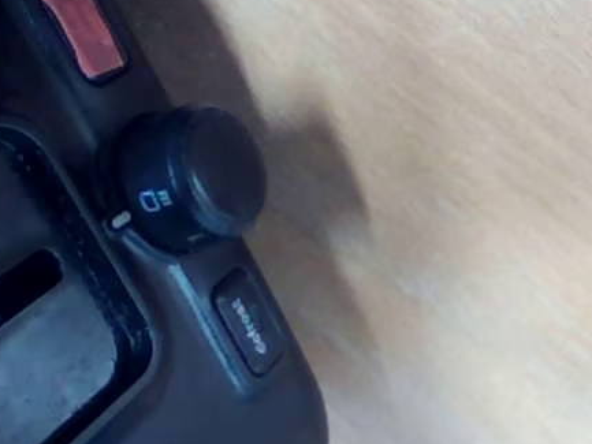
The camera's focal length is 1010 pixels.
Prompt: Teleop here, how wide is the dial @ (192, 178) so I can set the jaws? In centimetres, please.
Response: about 3.7 centimetres

